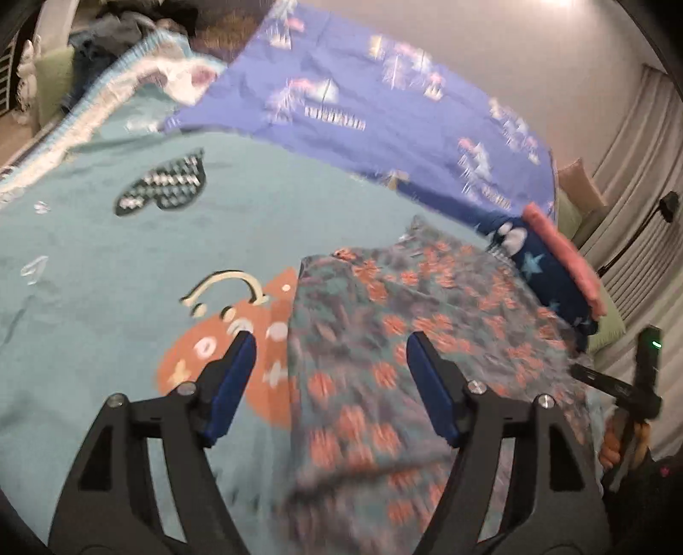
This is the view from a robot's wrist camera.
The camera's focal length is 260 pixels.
I'm checking: point (396, 430) further than 20 centimetres from the camera? no
Which of these is closer to the viewer: point (449, 336) or point (297, 311)? point (297, 311)
What depth would a depth sensor at the camera report for point (117, 243) (centimeters)? Digits only. 23
What's the camera's distance to point (505, 160) (centimeters)? Digits only. 83
Can you tell if point (432, 110) is closer to the camera than point (185, 228)? no
Taking depth into account, what's the distance between point (396, 430) and point (297, 311) (centimeters)? Digits only. 10
